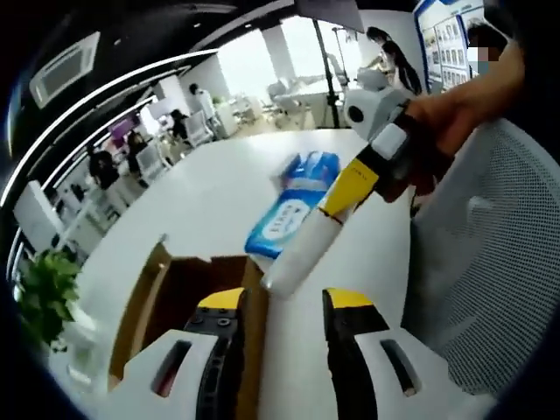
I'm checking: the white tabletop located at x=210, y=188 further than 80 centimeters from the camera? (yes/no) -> no
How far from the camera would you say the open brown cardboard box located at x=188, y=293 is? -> Roughly 0.273 meters from the viewpoint.
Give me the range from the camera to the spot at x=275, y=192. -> Close to 0.482 meters.
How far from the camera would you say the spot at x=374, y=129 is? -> 0.185 meters.
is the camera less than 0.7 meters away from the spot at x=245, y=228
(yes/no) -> yes
